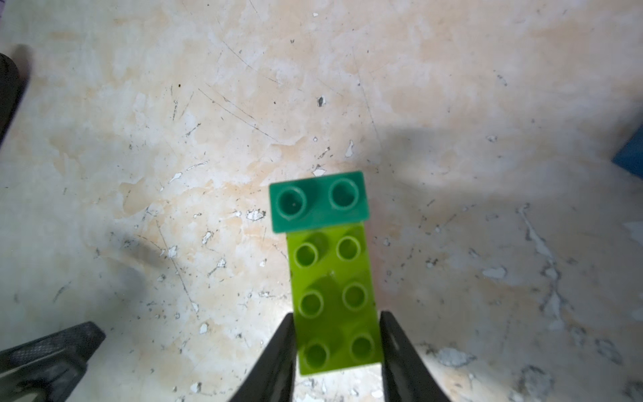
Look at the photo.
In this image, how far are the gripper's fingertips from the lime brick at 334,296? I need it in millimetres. 19
